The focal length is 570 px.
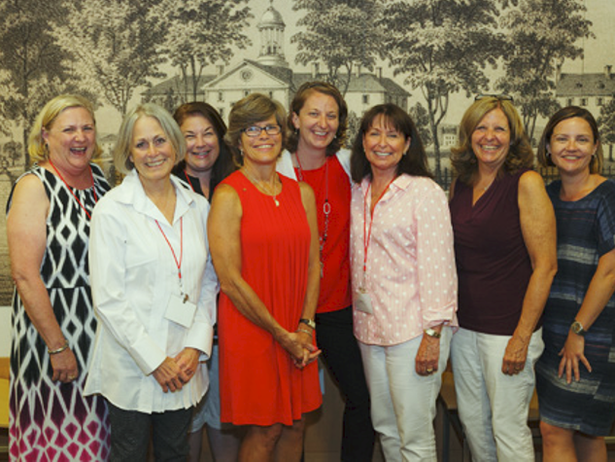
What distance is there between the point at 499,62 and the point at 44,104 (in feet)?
9.56

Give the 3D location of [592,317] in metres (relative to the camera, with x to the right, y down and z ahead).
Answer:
(1.28, 0.39, 2.52)

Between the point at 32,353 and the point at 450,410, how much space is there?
224cm

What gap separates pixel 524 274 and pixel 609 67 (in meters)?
1.98

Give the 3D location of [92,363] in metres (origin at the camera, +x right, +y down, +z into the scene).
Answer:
(-0.86, 0.53, 2.29)

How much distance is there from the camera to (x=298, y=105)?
286 cm

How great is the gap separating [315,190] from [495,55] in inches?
66.2

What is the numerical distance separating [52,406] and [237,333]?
858 mm

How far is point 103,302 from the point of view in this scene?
2148 mm

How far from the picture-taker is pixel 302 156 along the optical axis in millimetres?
2905

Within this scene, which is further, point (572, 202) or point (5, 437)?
point (5, 437)

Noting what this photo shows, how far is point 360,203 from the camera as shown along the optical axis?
272 centimetres

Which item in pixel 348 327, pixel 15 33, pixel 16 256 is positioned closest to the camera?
pixel 16 256

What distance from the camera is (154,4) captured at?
11.6ft

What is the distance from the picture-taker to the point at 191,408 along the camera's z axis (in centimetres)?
234

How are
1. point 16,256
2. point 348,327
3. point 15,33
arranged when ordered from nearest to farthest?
point 16,256 < point 348,327 < point 15,33

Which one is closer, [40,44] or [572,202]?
[572,202]

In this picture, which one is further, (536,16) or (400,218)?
(536,16)

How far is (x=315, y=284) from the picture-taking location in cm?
260

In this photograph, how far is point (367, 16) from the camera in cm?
356

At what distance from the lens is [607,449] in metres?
3.70

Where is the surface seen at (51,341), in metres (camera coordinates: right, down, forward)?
(-1.08, 0.47, 2.41)

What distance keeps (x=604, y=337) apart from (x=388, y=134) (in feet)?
4.44
